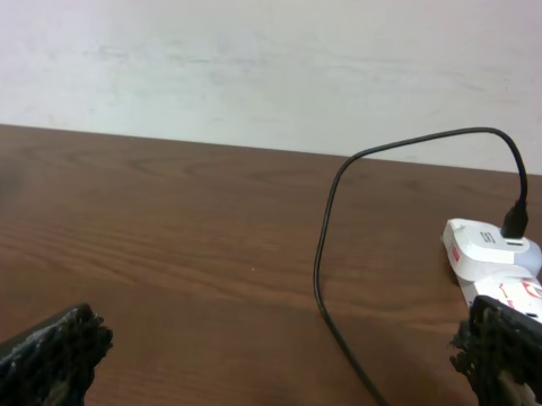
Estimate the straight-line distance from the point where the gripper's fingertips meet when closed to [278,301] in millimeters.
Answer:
238

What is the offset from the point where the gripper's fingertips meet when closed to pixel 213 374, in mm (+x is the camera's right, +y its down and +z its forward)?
(-42, 90, 170)

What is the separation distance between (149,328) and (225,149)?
377 mm

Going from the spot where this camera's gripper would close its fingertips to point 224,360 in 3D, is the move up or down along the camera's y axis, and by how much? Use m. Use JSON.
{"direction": "down", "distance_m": 0.084}

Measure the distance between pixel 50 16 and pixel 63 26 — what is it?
24 mm

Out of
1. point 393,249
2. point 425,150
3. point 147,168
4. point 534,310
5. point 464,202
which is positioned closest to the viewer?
point 534,310

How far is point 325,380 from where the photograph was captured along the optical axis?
26.1 centimetres

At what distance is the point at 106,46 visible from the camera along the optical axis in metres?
0.59

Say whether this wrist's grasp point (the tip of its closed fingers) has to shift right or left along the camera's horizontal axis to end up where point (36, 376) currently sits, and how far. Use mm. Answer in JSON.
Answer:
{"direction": "left", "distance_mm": 44}

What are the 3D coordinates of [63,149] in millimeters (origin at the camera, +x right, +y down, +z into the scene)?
(-352, -91, 622)

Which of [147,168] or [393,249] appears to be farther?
[147,168]

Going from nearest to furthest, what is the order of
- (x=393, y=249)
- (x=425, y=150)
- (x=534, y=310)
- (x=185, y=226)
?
(x=534, y=310)
(x=393, y=249)
(x=185, y=226)
(x=425, y=150)

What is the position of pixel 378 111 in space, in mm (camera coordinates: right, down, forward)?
(169, -145, 573)

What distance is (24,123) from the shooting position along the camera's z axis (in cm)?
69.7

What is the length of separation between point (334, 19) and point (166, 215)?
1.179 ft

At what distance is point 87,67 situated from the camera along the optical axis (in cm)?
61.4

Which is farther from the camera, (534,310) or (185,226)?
(185,226)

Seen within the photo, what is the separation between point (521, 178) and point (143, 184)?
51.5cm

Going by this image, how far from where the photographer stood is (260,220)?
43.9 centimetres

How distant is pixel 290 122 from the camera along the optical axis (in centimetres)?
60.6

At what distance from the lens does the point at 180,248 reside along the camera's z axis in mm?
391

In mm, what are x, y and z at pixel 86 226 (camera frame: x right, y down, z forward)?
(-215, 27, 427)

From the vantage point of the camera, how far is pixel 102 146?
2.090 ft

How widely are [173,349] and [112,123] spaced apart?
502 mm

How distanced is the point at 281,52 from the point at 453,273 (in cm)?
39.0

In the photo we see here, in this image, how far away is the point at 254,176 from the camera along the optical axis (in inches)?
21.10
